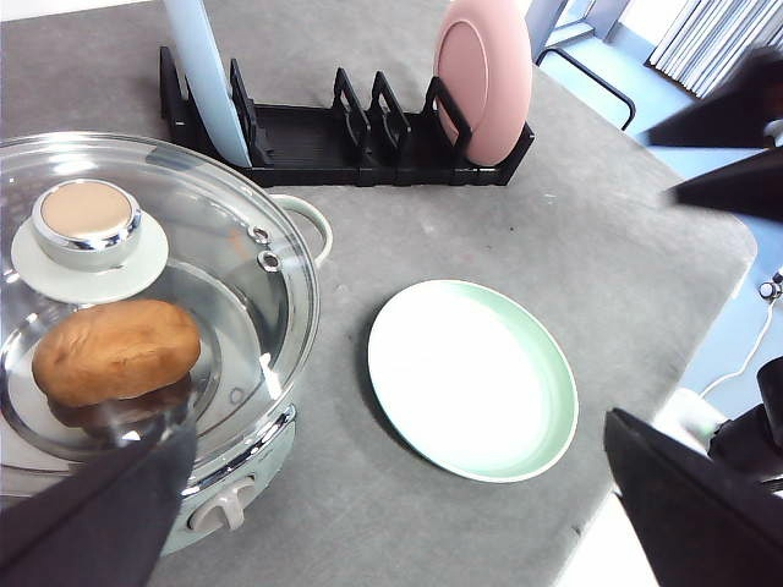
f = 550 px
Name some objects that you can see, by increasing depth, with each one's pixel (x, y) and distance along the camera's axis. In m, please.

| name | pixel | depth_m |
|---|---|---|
| glass lid | [87, 220] | 0.270 |
| light blue plate | [196, 45] | 0.441 |
| green plate | [467, 376] | 0.530 |
| pink plate | [482, 56] | 0.599 |
| black dish rack | [341, 143] | 0.673 |

